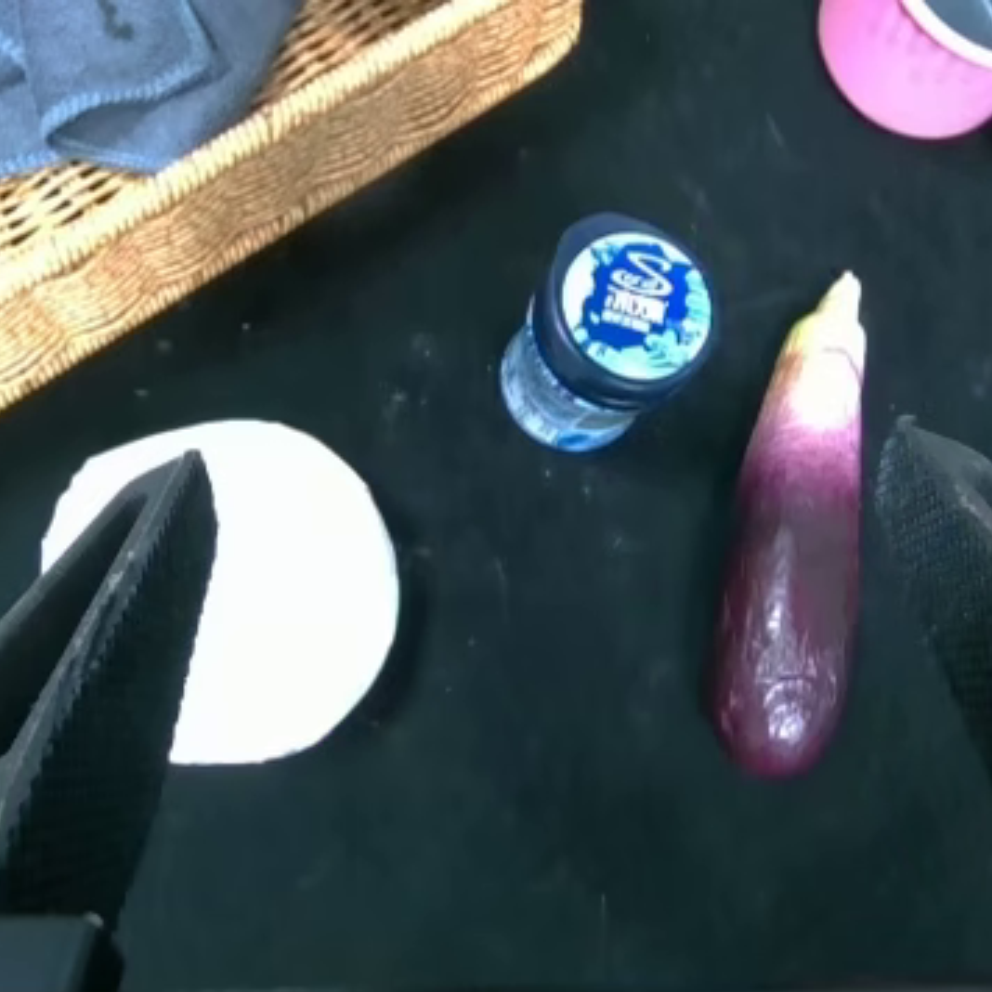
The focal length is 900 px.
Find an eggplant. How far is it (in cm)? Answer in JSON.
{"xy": [784, 642], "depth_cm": 26.4}
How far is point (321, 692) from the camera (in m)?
0.275
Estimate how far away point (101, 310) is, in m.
0.271
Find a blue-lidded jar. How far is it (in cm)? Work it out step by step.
Location: (611, 346)
Opposite edges: (531, 301), (685, 378)
Apparent size = √((685 − 531)² + (378 − 301)²) = 172 px
True size ≈ 4.4 cm
Depth = focal length × true size / apparent size = 900 × 4.4 / 172 = 23.0 cm
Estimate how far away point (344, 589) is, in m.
0.273
